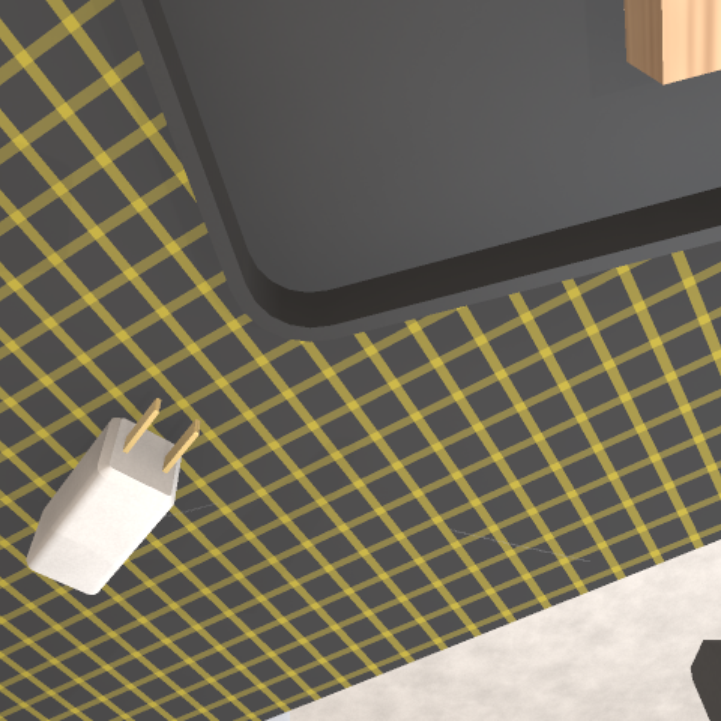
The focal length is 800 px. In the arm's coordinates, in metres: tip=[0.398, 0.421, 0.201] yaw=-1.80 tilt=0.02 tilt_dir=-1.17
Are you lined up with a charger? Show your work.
Charger: at (108, 503)
Going straight down, the gripper lands at: (296, 280)
Error right in the picture ≈ -0.052 m
Error up in the picture ≈ -0.056 m
Picture right, in the arm's axes = (cos(yaw), sin(yaw)) = (cos(-1.80), sin(-1.80)) = (-0.227, -0.974)
Picture up, in the arm's axes = (-sin(yaw), cos(yaw)) = (0.974, -0.227)
Move = error right × picture right + error up × picture up = -0.052 × (-0.227, -0.974) + (-0.056) × (0.974, -0.227) = (-0.043, 0.063) m
Goal = tip + move = (0.398, 0.421) + (-0.043, 0.063) = (0.355, 0.484) m
Length of the move = √((-0.043)² + 0.063²) = 0.076 m
Lined up (within 0.02 m)? 0.076 ≥ 0.02, so no
